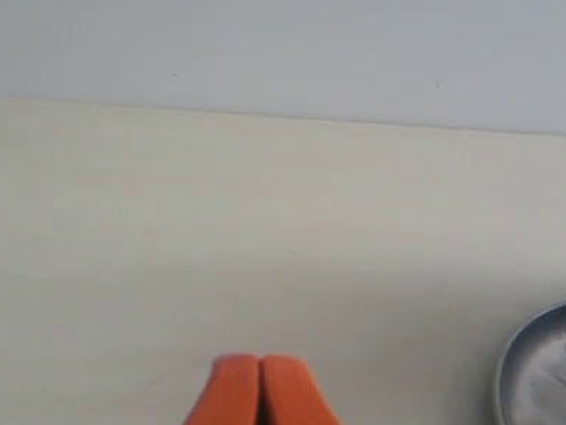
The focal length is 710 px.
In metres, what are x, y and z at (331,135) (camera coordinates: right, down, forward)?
(0.045, -0.071, 0.659)

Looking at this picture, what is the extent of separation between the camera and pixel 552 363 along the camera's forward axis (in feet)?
1.37

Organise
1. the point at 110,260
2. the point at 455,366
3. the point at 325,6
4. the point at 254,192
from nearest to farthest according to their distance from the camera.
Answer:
the point at 455,366 → the point at 110,260 → the point at 254,192 → the point at 325,6

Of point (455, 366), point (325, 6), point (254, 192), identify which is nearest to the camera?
point (455, 366)

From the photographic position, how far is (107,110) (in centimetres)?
64.7

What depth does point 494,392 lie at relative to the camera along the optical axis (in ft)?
1.23

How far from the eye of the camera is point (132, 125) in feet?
2.07

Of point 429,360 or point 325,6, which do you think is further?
point 325,6

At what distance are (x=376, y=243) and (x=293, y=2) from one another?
237 mm

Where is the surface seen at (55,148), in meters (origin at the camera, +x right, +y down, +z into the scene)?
(-0.187, -0.053, 0.579)

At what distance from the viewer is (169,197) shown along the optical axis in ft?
1.75

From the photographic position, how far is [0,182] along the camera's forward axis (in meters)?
0.52

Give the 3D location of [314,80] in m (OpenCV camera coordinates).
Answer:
(0.029, -0.123, 0.664)

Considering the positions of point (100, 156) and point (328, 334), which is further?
point (100, 156)

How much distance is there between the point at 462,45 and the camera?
65.7 centimetres

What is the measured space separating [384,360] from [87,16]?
1.290 ft

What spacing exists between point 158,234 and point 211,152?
0.13 meters

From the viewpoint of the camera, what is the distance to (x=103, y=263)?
456 millimetres

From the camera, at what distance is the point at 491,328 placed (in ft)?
1.47

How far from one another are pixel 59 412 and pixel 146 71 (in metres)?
0.37

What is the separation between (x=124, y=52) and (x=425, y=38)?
0.27m

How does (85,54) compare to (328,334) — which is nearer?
(328,334)

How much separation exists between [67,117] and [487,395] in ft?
1.39
